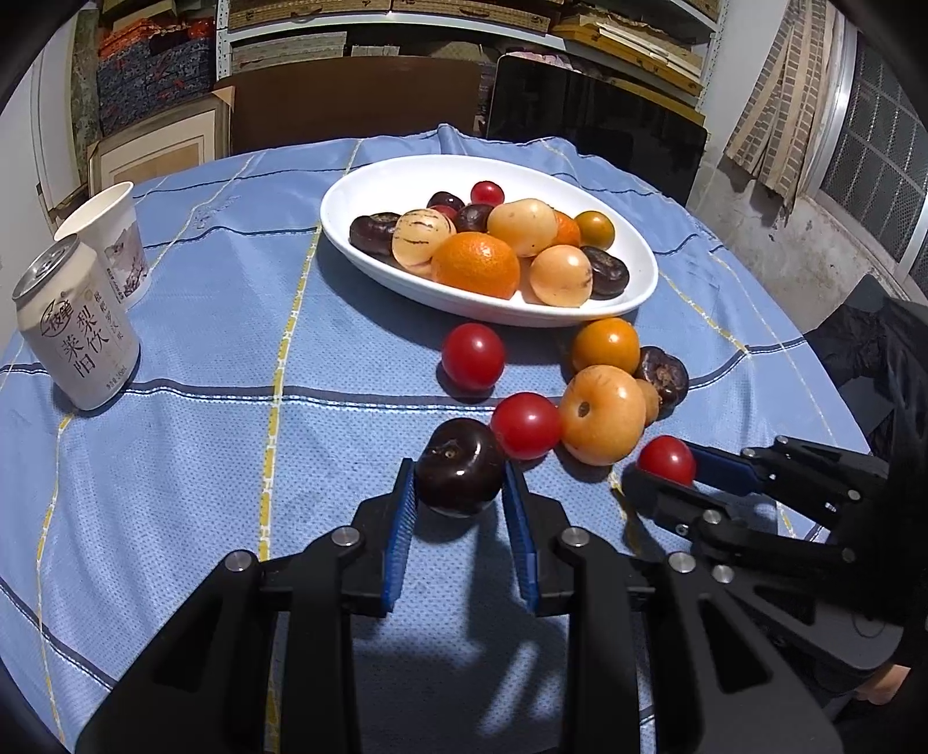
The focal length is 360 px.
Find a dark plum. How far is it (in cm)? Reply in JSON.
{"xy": [459, 470], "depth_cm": 10.7}
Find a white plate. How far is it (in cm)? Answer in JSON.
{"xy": [401, 184], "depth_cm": 28.5}
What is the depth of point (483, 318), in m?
0.182
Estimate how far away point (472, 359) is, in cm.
15.7
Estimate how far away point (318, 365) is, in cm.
17.1
